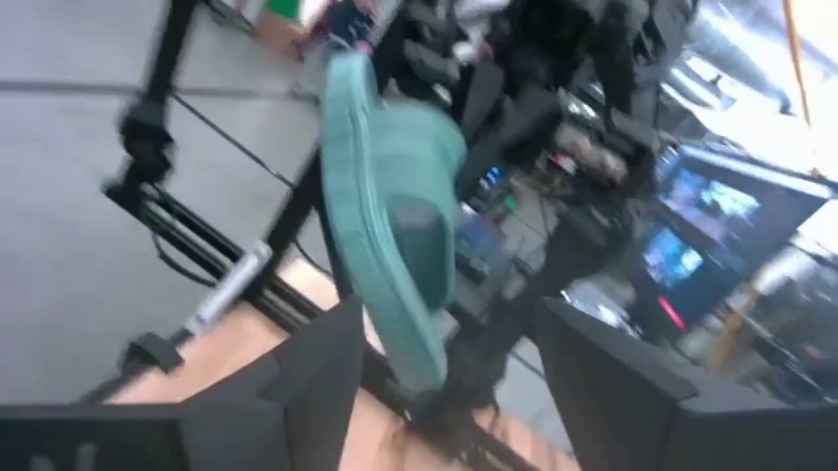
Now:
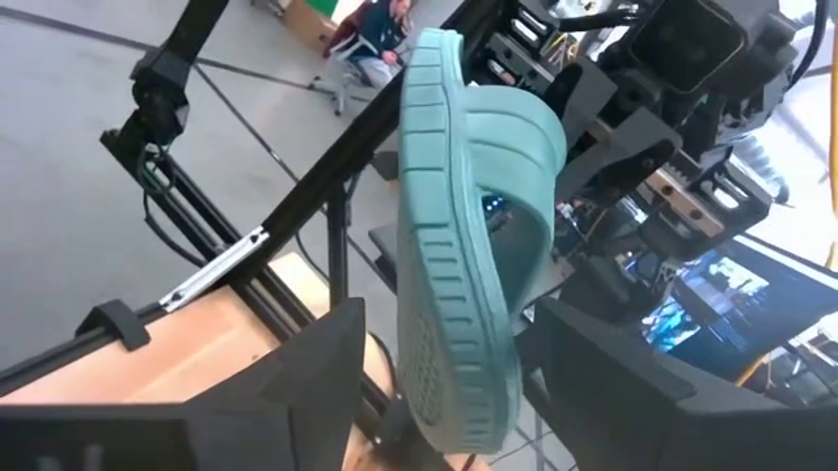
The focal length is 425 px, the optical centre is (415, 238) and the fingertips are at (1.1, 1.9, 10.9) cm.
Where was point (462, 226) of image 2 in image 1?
[374, 241]
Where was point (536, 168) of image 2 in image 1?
[434, 167]
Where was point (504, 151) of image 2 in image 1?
[405, 160]
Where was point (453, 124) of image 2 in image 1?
[359, 151]
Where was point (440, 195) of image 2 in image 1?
[353, 215]
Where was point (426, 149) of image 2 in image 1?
[340, 178]
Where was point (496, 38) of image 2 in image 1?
[409, 44]
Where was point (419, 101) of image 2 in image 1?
[334, 134]
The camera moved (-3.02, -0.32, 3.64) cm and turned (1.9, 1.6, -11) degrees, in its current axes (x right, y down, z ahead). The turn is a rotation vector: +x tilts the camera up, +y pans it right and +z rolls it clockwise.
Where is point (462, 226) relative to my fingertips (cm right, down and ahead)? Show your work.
Match in image 1: (374, 241)
Lens distortion: small
Corrected for the turn = (374, 241) rotated by (-1.9, -1.6, 11) degrees = (361, 246)
Shift in x = 361 - 462 = -101 px
Pixels from centre = 361 - 415 = -54 px
Depth = (focal length × move right - pixels from centre × move ahead) / shift = (425 × (-3.02) - (-54) × 3.64) / (-101) = (-1283.5 - (-196.56)) / (-101) = -1086.94 / (-101) = 10.8 cm
Right of the camera = (x - centre x) × depth / focal length = (462 - 415) × 10.8 / 425 = 1.2 cm
Down from the camera = (y - centre y) × depth / focal length = (226 - 238) × 10.8 / 425 = -0.3 cm
From the fingertips = (right, down, depth) - fingertips = (1.2, -0.3, 10.8) - (1.1, 1.9, 10.9) = (0.1, -2.2, -0.1) cm
Would closing now pinch that exact spot? no
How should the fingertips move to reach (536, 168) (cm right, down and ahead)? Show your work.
Match in image 1: (434, 167)
Lens distortion: small
Corrected for the turn = (434, 167) rotated by (-1.9, -1.6, 11) degrees = (434, 185)
Shift in x = 434 - 536 = -102 px
Pixels from centre = 434 - 415 = 19 px
Depth = (focal length × move right - pixels from centre × move ahead) / shift = (425 × (-3.02) - 19 × 3.64) / (-102) = (-1283.5 - 69.16) / (-102) = -1352.66 / (-102) = 13.3 cm
Right of the camera = (x - centre x) × depth / focal length = (536 - 415) × 13.3 / 425 = 3.8 cm
Down from the camera = (y - centre y) × depth / focal length = (168 - 238) × 13.3 / 425 = -2.2 cm
From the fingertips = (right, down, depth) - fingertips = (3.8, -2.2, 13.3) - (1.1, 1.9, 10.9) = (2.7, -4.1, 2.4) cm
Would closing now pinch that exact spot? no
